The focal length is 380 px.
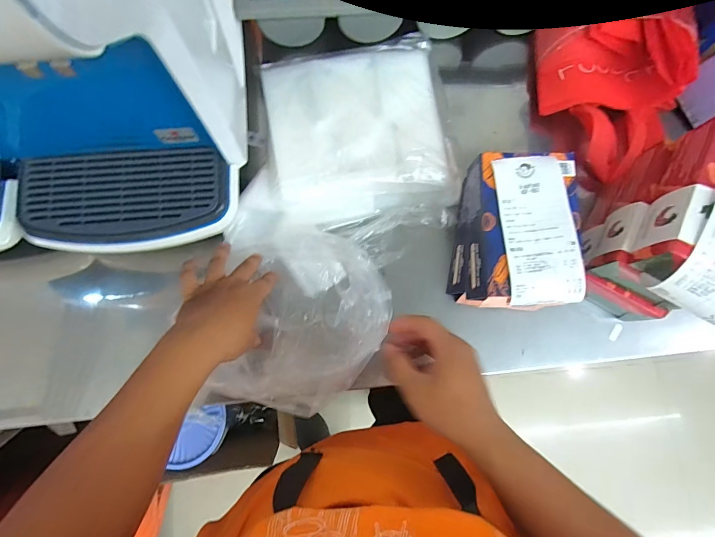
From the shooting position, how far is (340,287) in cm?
53.9

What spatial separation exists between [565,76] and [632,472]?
1.51m

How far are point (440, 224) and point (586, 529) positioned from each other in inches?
14.22

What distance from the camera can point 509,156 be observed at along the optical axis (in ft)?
1.53

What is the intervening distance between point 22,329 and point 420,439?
1.29 m

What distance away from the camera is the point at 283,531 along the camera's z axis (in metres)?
0.29

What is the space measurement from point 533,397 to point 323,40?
1.61 m

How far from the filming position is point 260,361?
1.639 ft

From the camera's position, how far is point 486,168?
46.1cm

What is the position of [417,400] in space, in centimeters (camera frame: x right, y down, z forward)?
(5.6, 12.2, 35.4)

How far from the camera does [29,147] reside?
0.49 m

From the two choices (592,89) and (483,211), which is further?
(592,89)

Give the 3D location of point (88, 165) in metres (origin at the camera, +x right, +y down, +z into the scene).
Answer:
(-0.340, -0.131, 0.483)

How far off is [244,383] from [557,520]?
0.36 metres

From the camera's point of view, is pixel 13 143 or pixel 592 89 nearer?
pixel 13 143

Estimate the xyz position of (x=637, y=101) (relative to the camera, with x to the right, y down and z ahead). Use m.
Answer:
(0.429, -0.257, 0.586)

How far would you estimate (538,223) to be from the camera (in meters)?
0.44

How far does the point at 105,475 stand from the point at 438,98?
2.005ft

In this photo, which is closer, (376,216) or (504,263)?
(504,263)

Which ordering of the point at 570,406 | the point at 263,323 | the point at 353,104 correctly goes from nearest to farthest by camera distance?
the point at 263,323
the point at 353,104
the point at 570,406

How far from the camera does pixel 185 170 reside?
0.48 metres

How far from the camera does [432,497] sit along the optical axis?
1.133ft

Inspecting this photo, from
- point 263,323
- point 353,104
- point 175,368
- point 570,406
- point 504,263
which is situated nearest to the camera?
point 175,368
